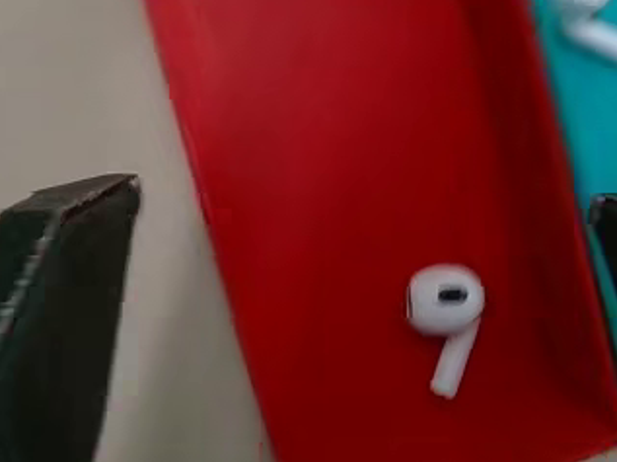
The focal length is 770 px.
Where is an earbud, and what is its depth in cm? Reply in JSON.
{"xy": [444, 293], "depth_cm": 17.5}
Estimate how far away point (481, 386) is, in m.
0.176
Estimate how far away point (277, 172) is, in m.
0.173
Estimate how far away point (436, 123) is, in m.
0.179
